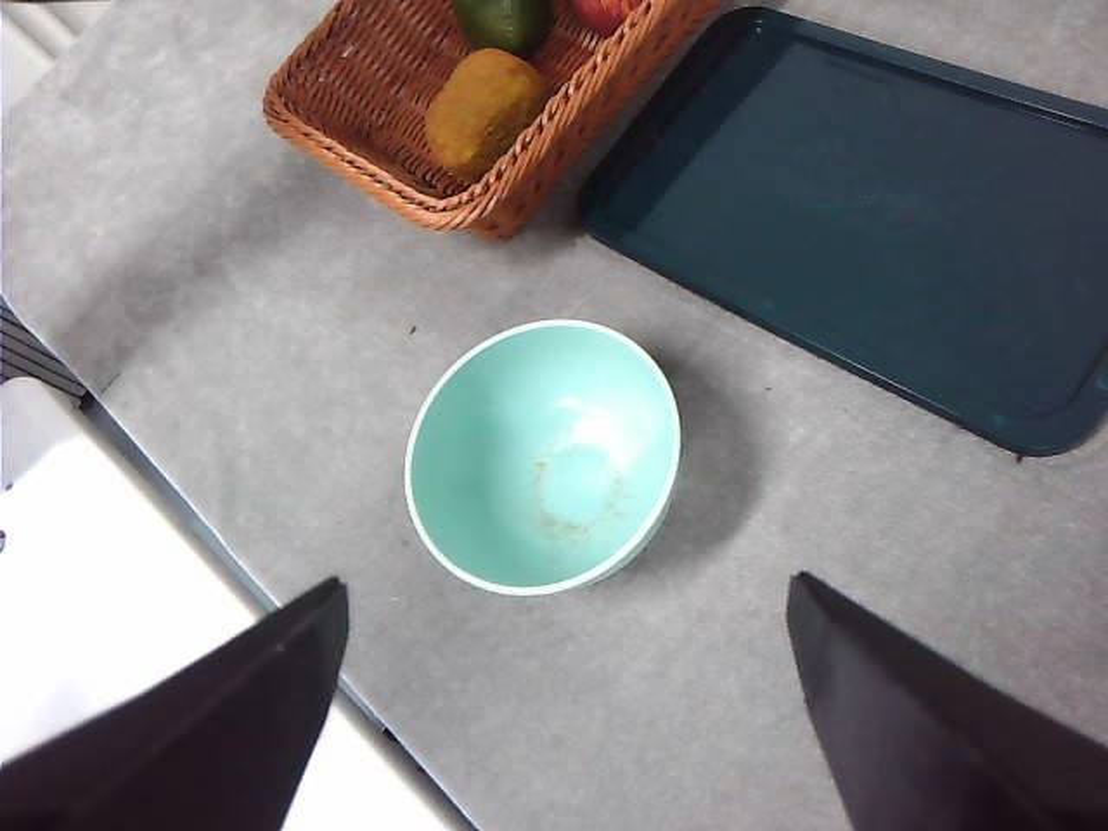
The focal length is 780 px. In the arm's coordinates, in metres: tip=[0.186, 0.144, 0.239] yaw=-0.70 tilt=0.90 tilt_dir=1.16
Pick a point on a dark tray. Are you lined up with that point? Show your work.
Dark tray: pixel (890, 206)
Going straight down, the gripper lands at: (755, 733)
Offset right in the picture ≈ 0.088 m
Offset up in the picture ≈ 0.227 m
Picture right, in the arm's axes = (cos(yaw), sin(yaw)) = (cos(-0.70), sin(-0.70)) = (0.765, -0.644)
Picture up, in the arm's axes = (-sin(yaw), cos(yaw)) = (0.644, 0.765)
Move = offset right × picture right + offset up × picture up = 0.088 × (0.765, -0.644) + 0.227 × (0.644, 0.765) = (0.214, 0.117) m
New position = tip + move = (0.186, 0.144) + (0.214, 0.117) = (0.400, 0.261) m
Length of the move = √(0.214² + 0.117²) = 0.244 m
Lined up (within 0.02 m)? 0.244 ≥ 0.02, so no
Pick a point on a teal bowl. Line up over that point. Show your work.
Teal bowl: pixel (544, 445)
Going straight down, the gripper lands at: (755, 733)
Offset right in the picture ≈ -0.084 m
Offset up in the picture ≈ 0.127 m
Picture right, in the arm's axes = (cos(yaw), sin(yaw)) = (cos(-0.70), sin(-0.70)) = (0.765, -0.644)
Picture up, in the arm's axes = (-sin(yaw), cos(yaw)) = (0.644, 0.765)
Move = offset right × picture right + offset up × picture up = -0.084 × (0.765, -0.644) + 0.127 × (0.644, 0.765) = (0.018, 0.151) m
New position = tip + move = (0.186, 0.144) + (0.018, 0.151) = (0.204, 0.295) m
Length of the move = √(0.018² + 0.151²) = 0.152 m
Lined up before moving (within 0.02 m)? 0.152 ≥ 0.02, so no
